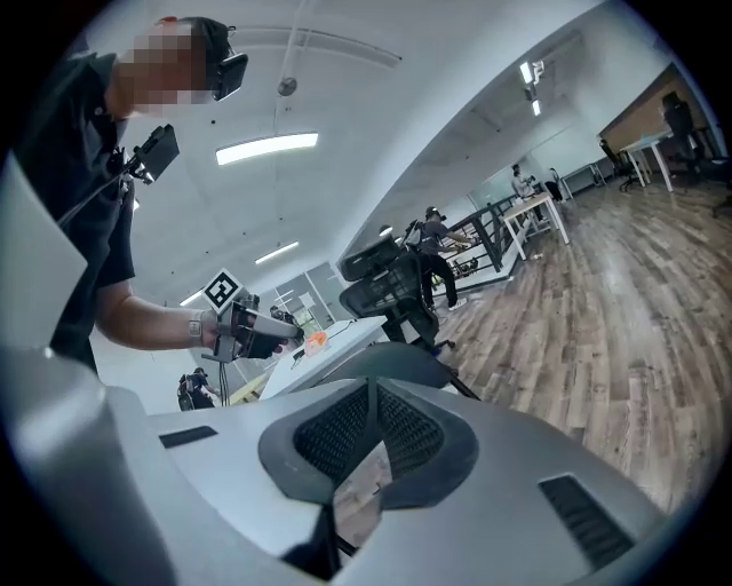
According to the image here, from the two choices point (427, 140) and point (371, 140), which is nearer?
point (427, 140)

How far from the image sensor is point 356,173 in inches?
123.73

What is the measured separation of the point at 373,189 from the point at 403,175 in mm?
741

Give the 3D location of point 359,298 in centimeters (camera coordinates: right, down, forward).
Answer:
(-5.5, 2.5, 96.7)

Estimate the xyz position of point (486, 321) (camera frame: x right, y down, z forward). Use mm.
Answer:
(1157, 270, 1510)

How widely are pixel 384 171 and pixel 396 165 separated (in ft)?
0.942

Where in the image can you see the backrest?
[395,361]

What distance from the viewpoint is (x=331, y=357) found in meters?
0.622

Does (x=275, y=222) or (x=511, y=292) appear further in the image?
(x=275, y=222)

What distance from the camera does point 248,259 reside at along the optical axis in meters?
4.590

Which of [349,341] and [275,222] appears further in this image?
[275,222]

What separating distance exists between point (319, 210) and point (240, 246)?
2.436 m

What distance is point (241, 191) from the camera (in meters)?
2.508

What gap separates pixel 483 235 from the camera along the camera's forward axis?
2082 mm

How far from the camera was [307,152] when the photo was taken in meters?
2.549

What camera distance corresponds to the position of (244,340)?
268 millimetres

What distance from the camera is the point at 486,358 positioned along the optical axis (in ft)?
3.546

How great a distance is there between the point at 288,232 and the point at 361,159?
3.141m
